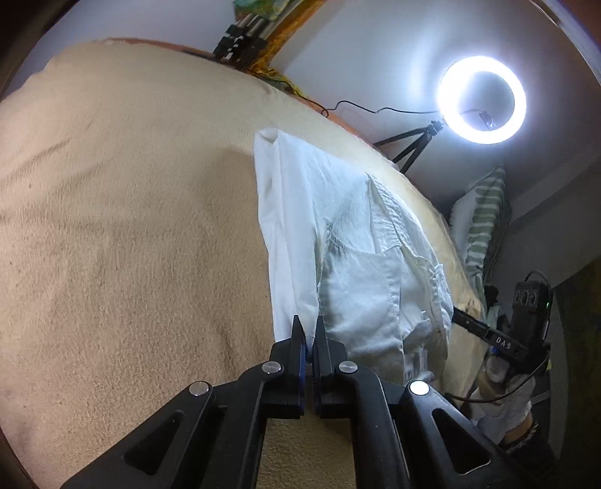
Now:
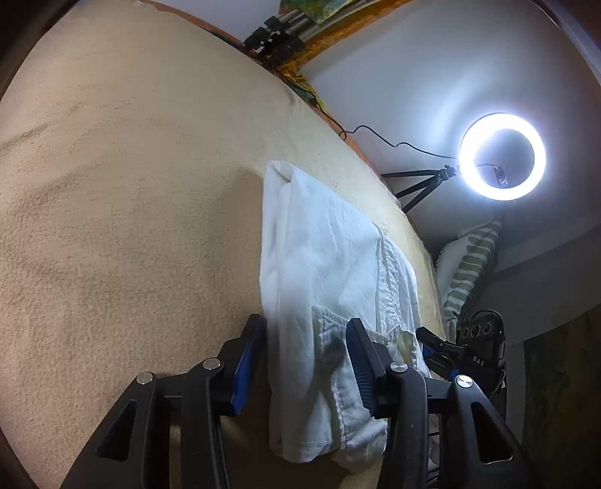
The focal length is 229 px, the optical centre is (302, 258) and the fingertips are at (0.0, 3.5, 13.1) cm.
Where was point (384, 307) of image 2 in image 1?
[385, 236]
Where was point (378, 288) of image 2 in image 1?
[372, 221]
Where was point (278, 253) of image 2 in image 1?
[275, 194]
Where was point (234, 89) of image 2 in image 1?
[213, 91]
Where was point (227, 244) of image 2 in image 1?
[226, 196]
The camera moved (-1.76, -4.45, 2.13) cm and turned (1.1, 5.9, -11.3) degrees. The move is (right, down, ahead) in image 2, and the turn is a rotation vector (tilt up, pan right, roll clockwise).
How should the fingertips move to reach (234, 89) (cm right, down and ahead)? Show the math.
Same point in image 1: (213, 91)
Lens distortion: too large to triangulate
Depth by eye ~ 17.5 cm
Right of the camera ~ -6.8 cm
Down from the camera ~ -16.8 cm
Offset = (right, down, depth) - fingertips = (-6.8, -16.8, 17.5) - (0.0, 3.5, 13.1) = (-6.8, -20.3, 4.4) cm
Between the fingers? no
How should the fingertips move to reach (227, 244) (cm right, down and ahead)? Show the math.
Same point in image 1: (226, 196)
Lens distortion: too large to triangulate
Depth by eye ~ 12.6 cm
Right of the camera ~ -4.3 cm
Down from the camera ~ -0.8 cm
Offset = (right, down, depth) - fingertips = (-4.3, -0.8, 12.6) - (0.0, 3.5, 13.1) = (-4.3, -4.3, -0.5) cm
Between the fingers? no
